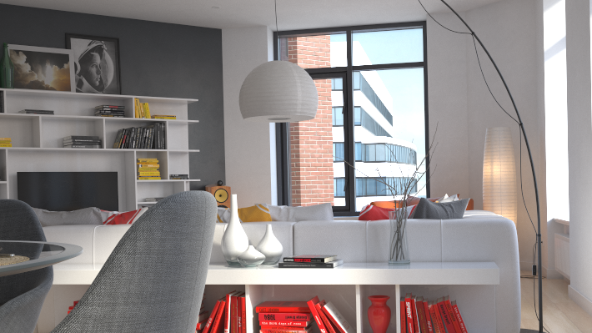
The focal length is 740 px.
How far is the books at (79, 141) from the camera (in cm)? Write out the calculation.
Opposite edges: (62, 141), (102, 142)
Physical span ≈ 44.1 cm
Span in pixels = sqrt((102 - 62)^2 + (142 - 141)^2) = 40 px
Distance from the camera = focal length * physical span / span in pixels = 740 * 44.1 / 40 = 815.9 cm
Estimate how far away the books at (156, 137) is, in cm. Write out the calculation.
Opposite edges: (157, 122), (158, 149)
Physical span ≈ 31.9 cm
Span in pixels = sqrt((158 - 157)^2 + (149 - 122)^2) = 27 px
Distance from the camera = focal length * physical span / span in pixels = 740 * 31.9 / 27 = 874.3 cm
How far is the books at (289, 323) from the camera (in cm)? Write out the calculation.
Opposite edges: (259, 323), (313, 322)
Physical span ≈ 29.7 cm
Span in pixels = sqrt((313 - 259)^2 + (323 - 322)^2) = 54 px
Distance from the camera = focal length * physical span / span in pixels = 740 * 29.7 / 54 = 407.0 cm
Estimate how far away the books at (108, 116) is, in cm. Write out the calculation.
Opposite edges: (95, 115), (124, 115)
Physical span ≈ 33.0 cm
Span in pixels = 124 - 95 = 29 px
Distance from the camera = focal length * physical span / span in pixels = 740 * 33.0 / 29 = 842.1 cm
